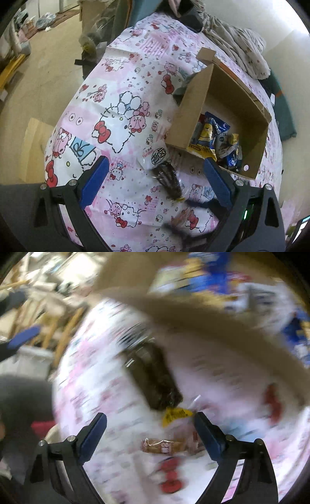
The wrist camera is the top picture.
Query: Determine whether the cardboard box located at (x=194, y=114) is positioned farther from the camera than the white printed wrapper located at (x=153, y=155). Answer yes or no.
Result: No.
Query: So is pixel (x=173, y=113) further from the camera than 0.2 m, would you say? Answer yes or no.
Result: Yes.
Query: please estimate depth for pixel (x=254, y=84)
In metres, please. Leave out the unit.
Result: 0.722
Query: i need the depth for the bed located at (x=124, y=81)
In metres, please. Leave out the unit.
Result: 0.270
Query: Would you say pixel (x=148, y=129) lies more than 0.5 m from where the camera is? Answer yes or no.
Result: No.
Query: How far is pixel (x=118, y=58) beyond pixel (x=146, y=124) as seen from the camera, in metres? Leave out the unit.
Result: 0.040
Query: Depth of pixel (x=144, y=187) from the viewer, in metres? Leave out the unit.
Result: 0.211
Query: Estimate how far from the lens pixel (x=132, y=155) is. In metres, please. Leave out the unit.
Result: 0.220
